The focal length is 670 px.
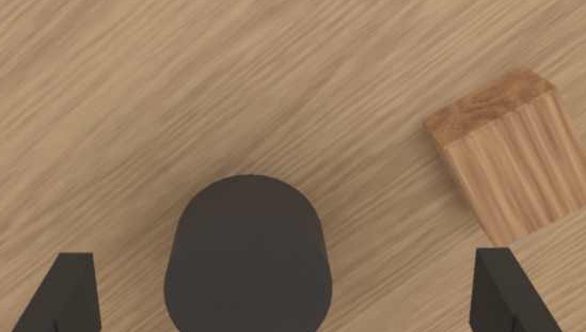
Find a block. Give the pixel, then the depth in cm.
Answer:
(515, 155), 19.8 cm

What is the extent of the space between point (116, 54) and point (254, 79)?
4.4cm

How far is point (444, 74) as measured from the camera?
217 millimetres

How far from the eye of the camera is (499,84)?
0.696ft

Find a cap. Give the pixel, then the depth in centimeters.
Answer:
(248,269), 20.4 centimeters

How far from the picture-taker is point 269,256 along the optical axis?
0.665 ft

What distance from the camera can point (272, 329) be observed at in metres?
0.21

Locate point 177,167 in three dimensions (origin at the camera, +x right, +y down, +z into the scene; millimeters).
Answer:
(-39, 0, 224)

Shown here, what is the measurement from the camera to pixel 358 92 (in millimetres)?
217

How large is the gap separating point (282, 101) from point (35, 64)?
79 mm

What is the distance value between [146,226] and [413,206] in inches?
3.66

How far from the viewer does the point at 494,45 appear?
0.701ft

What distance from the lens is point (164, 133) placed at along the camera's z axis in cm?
21.9

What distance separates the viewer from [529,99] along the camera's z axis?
0.633 feet

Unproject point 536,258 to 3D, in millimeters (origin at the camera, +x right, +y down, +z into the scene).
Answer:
(88, 34, 245)
